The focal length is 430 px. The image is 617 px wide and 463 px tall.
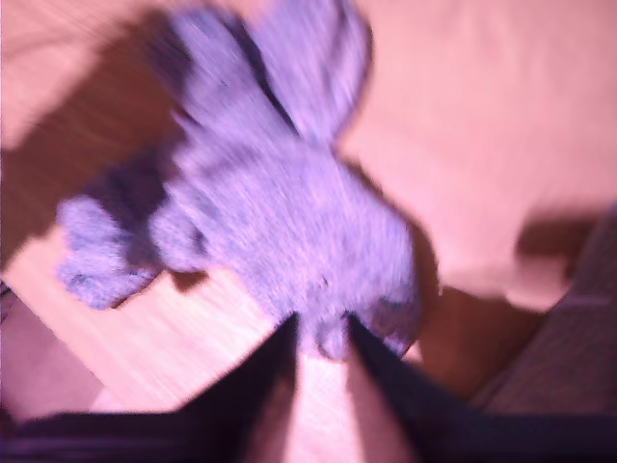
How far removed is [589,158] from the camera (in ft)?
0.658

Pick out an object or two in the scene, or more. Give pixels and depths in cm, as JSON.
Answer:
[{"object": "blue-purple socks", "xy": [281, 222], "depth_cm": 22.3}]

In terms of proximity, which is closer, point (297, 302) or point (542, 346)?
point (542, 346)

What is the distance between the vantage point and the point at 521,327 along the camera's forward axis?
196 millimetres

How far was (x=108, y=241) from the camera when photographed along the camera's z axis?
0.763 ft

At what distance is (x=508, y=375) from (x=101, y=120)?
0.905 feet

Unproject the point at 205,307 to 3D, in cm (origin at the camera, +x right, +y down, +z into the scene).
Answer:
(-6.1, 4.1, 24.3)

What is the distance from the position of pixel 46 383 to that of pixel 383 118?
1.343 metres

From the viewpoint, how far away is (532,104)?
0.212 m

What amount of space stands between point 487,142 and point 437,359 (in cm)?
10.7

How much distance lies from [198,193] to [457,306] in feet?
0.474

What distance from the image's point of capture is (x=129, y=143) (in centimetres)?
27.6

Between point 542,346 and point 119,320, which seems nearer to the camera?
point 542,346

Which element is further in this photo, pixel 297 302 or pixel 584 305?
pixel 297 302

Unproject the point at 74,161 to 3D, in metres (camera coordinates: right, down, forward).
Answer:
(-0.157, -0.047, 0.287)

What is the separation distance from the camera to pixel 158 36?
24.5cm

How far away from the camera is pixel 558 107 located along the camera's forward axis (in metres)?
0.209

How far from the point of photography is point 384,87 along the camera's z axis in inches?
9.26
